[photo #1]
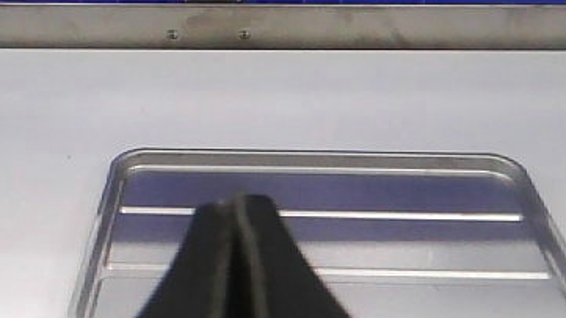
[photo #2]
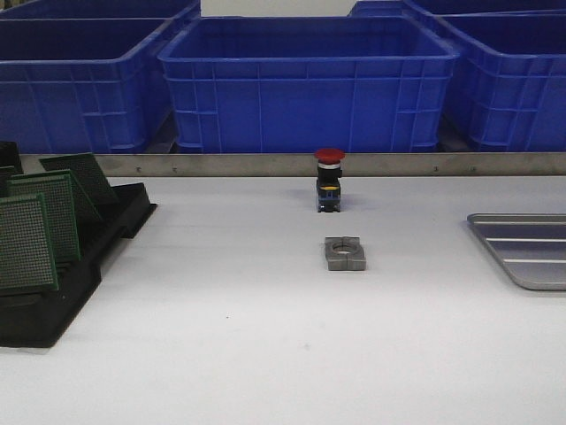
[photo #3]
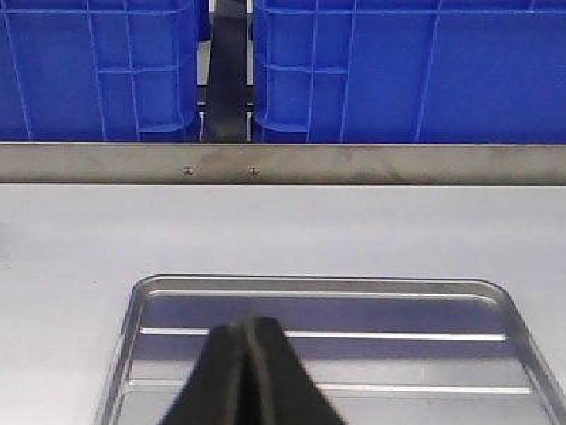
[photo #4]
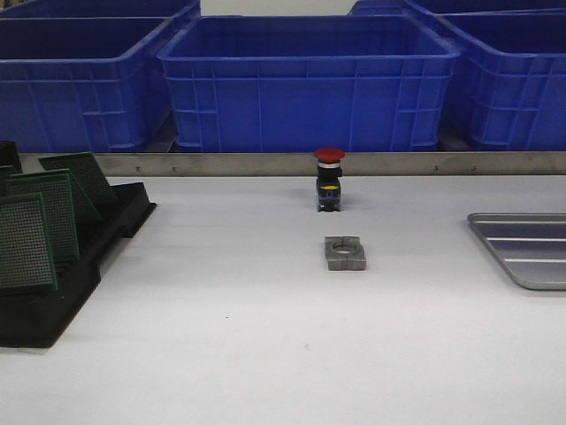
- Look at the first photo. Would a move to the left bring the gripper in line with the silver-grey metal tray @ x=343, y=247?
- No
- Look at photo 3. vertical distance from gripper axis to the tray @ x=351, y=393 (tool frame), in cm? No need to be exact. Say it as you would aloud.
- Down sixteen centimetres
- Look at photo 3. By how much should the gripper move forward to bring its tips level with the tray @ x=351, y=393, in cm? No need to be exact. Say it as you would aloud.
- Twenty-one centimetres
